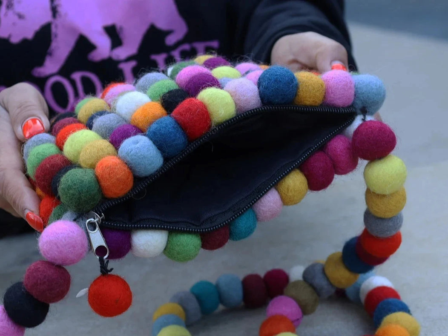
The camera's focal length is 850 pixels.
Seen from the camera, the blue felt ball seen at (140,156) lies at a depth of 39.5cm.
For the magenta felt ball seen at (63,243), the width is 2.2cm.
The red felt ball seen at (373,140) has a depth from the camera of 41.9cm.
